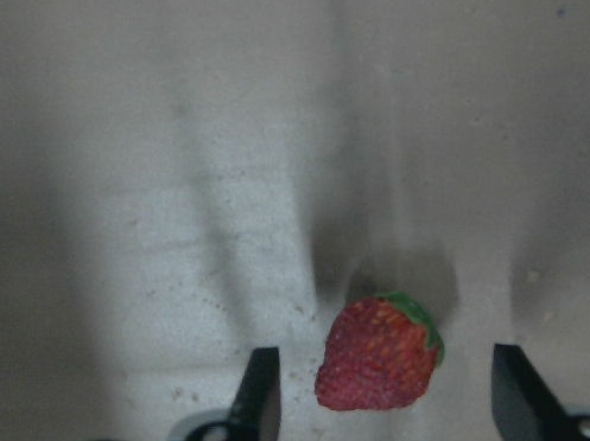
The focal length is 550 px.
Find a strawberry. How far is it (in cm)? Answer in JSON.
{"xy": [385, 349], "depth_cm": 15.9}
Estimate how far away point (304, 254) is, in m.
0.183
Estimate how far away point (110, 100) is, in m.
0.177
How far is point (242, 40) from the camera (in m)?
0.170
